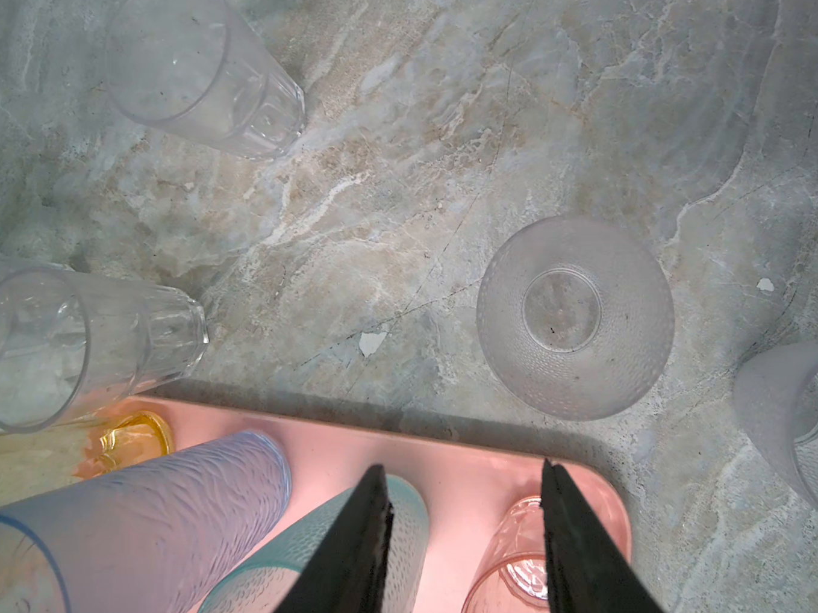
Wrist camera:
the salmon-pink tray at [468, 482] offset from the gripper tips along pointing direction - 10.7 cm
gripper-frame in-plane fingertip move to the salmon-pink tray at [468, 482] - 0.7 cm right, 14.5 cm down
